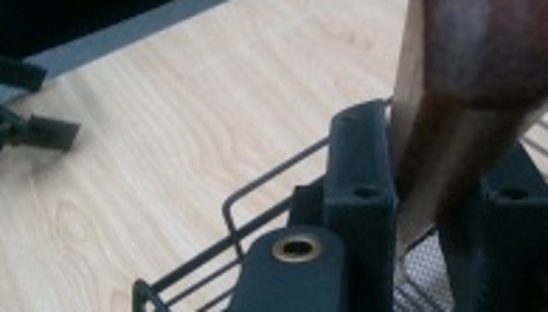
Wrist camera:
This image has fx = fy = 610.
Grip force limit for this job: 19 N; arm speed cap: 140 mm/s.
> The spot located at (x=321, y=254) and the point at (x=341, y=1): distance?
About 55 cm
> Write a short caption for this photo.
Gripper holding a brown object over a wire rack
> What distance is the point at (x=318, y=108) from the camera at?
About 49 cm
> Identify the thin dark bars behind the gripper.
They look like part of a black wire basket or rack.
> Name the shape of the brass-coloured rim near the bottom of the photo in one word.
Round
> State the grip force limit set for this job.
19 N
